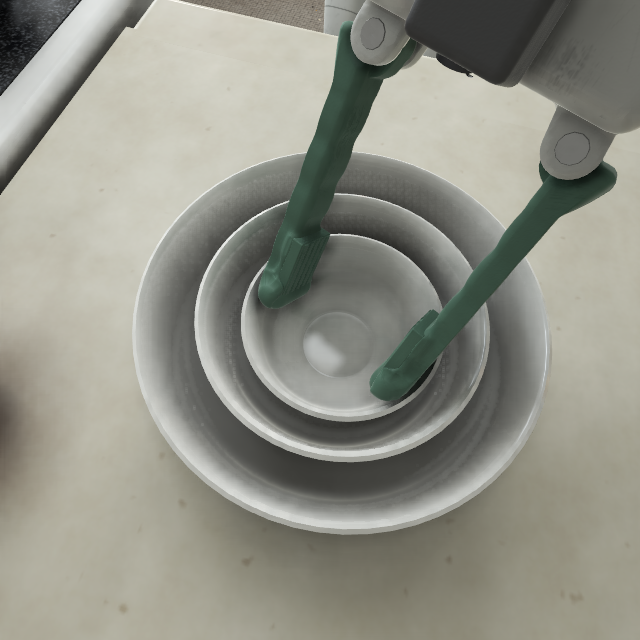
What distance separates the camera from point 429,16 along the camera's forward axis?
0.116m

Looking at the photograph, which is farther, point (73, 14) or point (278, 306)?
point (73, 14)

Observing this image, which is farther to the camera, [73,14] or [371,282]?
[73,14]

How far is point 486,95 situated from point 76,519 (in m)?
0.436

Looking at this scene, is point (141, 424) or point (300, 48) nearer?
point (141, 424)

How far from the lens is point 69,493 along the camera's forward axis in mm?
248

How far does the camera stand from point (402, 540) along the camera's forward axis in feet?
0.806

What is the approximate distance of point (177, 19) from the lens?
420 millimetres

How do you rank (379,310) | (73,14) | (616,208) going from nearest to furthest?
(379,310) < (616,208) < (73,14)

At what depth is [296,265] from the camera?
211 millimetres

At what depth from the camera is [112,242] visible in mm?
317

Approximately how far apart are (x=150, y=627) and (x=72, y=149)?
32.8 centimetres

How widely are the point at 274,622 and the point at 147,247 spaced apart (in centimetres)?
24.1

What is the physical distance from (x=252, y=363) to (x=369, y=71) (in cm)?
12.9

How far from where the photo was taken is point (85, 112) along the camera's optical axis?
0.367 meters

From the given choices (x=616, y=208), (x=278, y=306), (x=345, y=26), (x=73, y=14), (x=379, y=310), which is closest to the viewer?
(x=345, y=26)

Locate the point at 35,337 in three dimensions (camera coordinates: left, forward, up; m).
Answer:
(0.179, 0.285, -0.011)

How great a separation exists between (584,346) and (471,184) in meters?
0.145

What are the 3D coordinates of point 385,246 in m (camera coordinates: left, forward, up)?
(-0.034, 0.239, 0.039)

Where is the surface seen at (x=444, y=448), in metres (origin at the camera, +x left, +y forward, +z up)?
(-0.065, 0.236, -0.067)

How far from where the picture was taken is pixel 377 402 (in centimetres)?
22.4

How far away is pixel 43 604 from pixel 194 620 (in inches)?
2.98

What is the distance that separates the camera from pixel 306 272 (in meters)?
0.227
